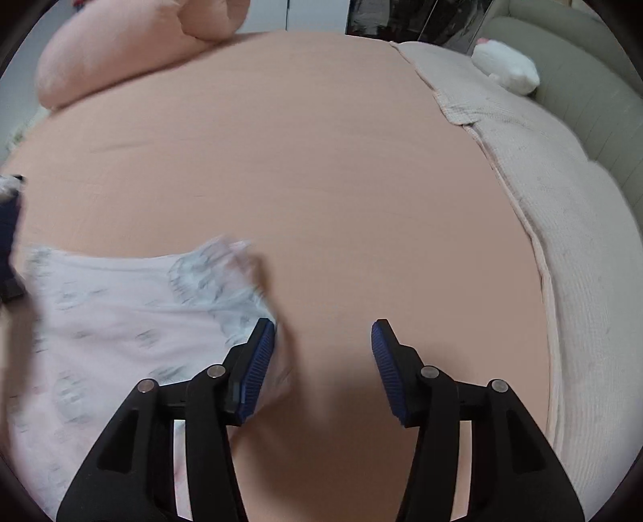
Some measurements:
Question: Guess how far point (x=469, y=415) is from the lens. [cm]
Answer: About 6 centimetres.

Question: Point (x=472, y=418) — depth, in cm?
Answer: About 6 centimetres.

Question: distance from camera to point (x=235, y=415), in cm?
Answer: About 6 centimetres.

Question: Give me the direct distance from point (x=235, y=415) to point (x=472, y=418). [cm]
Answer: About 8 centimetres.

